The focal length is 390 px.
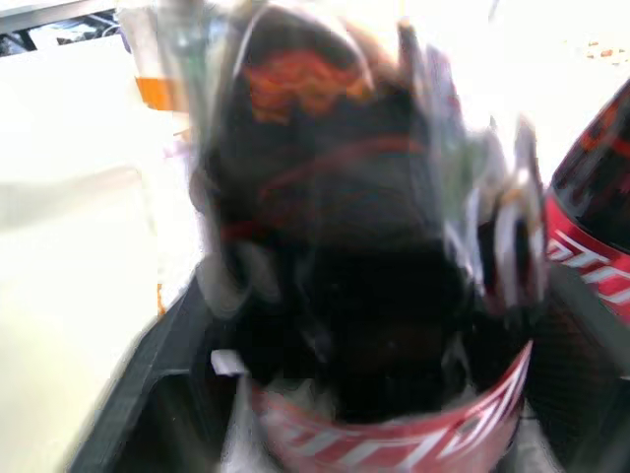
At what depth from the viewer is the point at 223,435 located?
2.60 inches

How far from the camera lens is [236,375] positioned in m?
0.07

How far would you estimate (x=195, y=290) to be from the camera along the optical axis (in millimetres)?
69

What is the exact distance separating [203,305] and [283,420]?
23 mm

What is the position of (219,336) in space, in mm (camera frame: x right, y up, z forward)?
(-15, -17, 64)

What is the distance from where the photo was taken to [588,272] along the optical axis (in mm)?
80

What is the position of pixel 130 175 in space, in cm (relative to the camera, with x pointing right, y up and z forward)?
(-14.1, 4.6, 30.3)

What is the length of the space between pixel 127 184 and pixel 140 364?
269 millimetres

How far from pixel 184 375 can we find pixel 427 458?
0.04m

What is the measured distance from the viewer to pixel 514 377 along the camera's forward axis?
0.199 ft

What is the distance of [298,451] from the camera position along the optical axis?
64mm

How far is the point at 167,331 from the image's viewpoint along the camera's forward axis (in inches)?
2.47

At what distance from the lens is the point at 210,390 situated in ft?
0.20

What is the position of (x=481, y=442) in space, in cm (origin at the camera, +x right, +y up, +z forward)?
(2.7, -3.3, 6.2)

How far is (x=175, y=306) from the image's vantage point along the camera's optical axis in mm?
67
